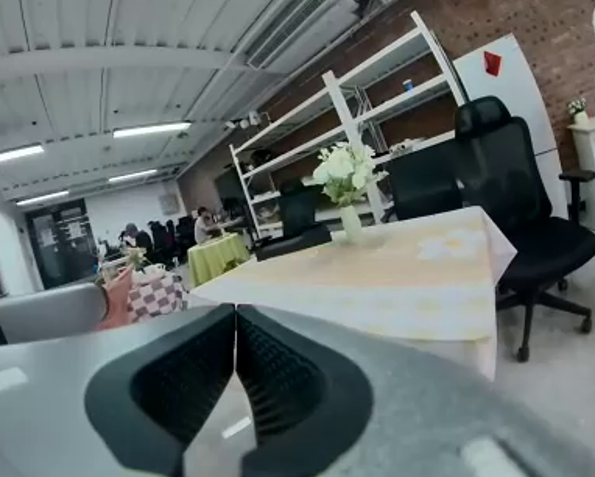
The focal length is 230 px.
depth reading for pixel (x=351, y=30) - 2.09 m
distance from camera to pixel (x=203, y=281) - 2.31 m
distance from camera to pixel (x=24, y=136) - 1.63 m
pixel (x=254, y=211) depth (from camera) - 3.68 m
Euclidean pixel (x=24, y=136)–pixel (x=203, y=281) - 3.27 m
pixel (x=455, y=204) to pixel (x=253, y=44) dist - 2.79 m
